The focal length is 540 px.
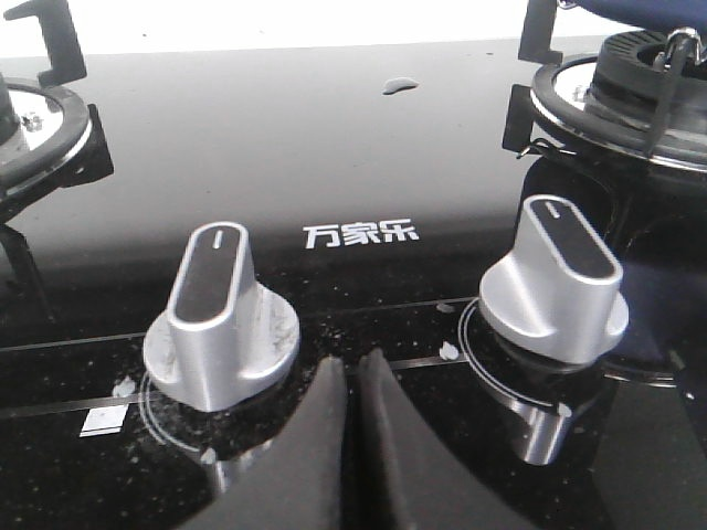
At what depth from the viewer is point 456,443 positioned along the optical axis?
0.488ft

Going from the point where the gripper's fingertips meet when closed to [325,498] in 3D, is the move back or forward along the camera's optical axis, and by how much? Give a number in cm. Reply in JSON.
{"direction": "back", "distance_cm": 5.0}

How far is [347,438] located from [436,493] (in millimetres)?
30

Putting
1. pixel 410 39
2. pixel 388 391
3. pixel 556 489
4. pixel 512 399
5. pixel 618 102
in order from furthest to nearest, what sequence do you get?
pixel 410 39 > pixel 618 102 > pixel 512 399 > pixel 556 489 > pixel 388 391

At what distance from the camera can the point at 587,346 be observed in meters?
0.150

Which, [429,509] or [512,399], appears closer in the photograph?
[429,509]

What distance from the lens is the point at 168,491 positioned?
0.138 m

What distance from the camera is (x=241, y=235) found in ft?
0.507

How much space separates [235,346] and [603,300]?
0.095 meters

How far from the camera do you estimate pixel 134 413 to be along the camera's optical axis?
157 mm

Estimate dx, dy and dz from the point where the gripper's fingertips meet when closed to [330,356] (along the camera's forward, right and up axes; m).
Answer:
(0.057, -0.007, -0.003)

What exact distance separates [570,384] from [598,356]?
16mm

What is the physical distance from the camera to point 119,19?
0.510m

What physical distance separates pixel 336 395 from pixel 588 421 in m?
0.096

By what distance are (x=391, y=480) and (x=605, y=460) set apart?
0.101m

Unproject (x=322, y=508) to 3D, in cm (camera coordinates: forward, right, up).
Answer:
(6.4, -0.4, -3.1)

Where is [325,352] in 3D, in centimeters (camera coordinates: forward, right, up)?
(17.5, -0.9, -3.5)

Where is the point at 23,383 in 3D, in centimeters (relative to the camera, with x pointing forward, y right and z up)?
(16.7, -10.0, -4.3)

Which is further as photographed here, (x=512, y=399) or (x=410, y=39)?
(x=410, y=39)

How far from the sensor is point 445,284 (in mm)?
204

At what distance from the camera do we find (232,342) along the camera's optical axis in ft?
0.434

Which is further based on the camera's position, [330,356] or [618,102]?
[618,102]

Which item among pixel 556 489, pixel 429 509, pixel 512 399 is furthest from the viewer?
pixel 512 399

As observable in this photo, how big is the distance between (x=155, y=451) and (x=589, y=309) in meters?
0.121

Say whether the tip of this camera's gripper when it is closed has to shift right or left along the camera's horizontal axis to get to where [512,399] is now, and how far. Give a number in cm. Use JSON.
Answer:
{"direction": "right", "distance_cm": 4.7}

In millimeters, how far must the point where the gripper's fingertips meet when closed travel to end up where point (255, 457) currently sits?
43

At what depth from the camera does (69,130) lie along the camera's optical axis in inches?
11.97
